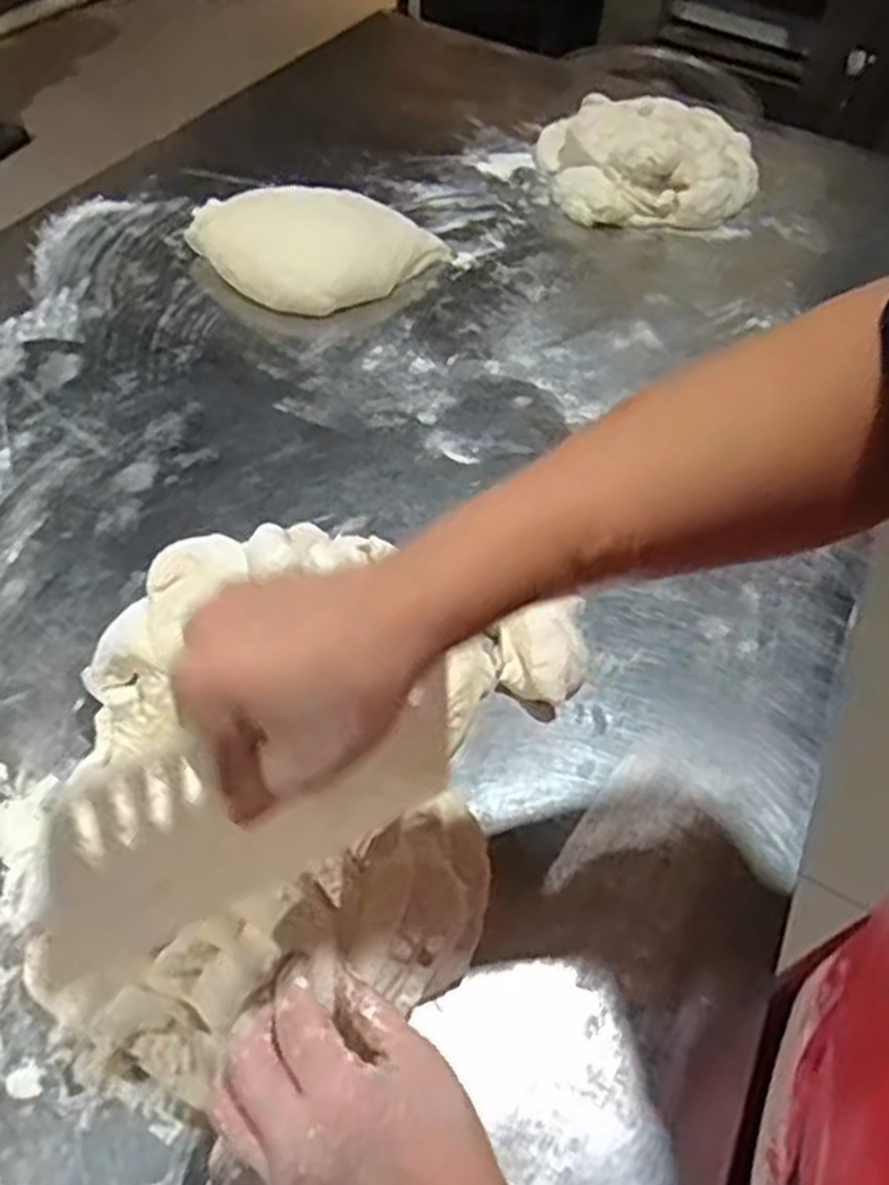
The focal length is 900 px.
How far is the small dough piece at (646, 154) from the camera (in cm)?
90.5
